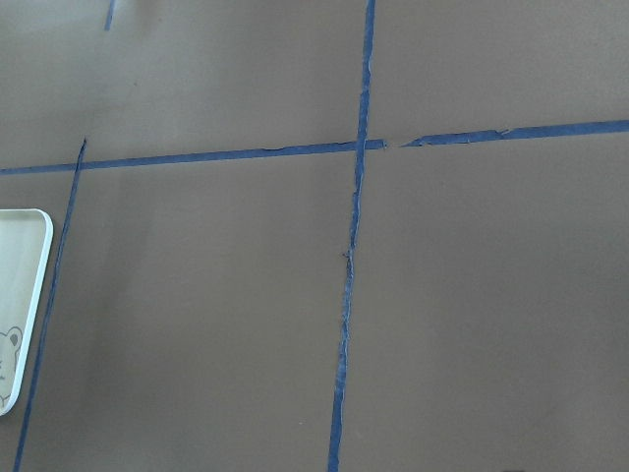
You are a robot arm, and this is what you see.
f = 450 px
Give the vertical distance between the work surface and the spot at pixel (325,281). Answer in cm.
0.0 cm

